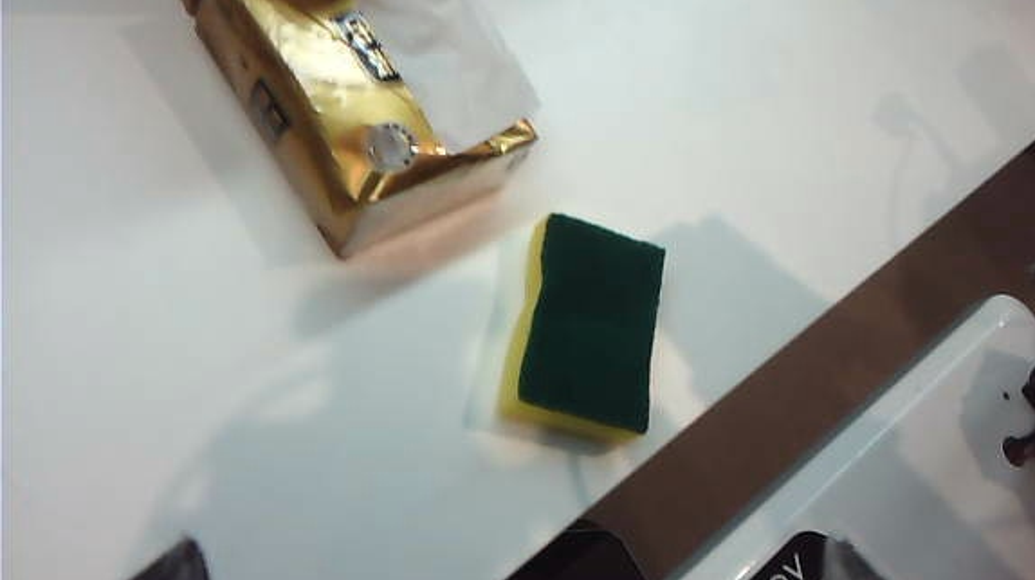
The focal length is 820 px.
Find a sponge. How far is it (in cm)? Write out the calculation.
Location: (583, 339)
Edge pixels: (569, 430), (610, 231)
Apparent size = √((610 − 569)² + (430 − 231)²) = 203 px
Actual size ≈ 10.5 cm
Depth = focal length × actual size ÷ apparent size = 820 × 10.5 ÷ 203 = 42.4 cm
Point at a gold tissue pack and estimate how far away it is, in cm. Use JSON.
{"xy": [343, 123], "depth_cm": 35.5}
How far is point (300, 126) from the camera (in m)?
0.358
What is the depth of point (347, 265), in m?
0.392
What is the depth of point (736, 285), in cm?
49.0
